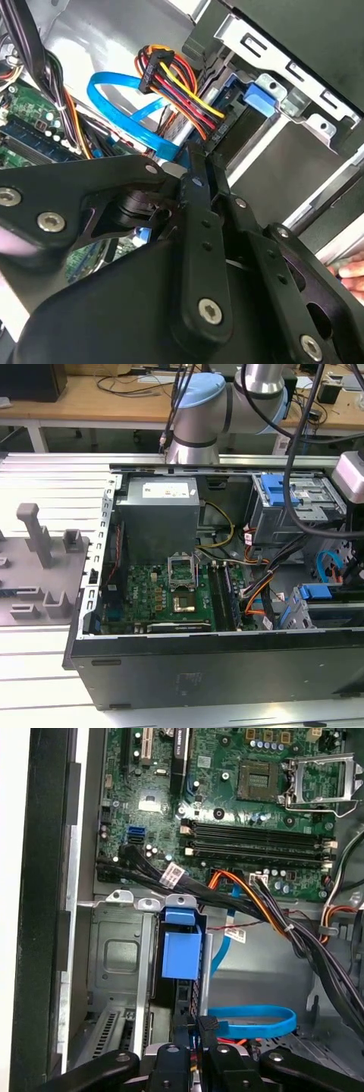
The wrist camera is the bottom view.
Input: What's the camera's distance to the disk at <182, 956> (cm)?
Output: 17.2 cm.
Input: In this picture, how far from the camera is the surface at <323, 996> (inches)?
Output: 11.1 in.
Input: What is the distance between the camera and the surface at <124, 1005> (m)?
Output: 0.322 m.
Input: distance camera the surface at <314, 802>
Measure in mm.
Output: 306 mm.
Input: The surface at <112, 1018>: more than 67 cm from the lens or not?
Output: No.
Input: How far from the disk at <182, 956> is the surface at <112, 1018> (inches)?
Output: 6.3 in.
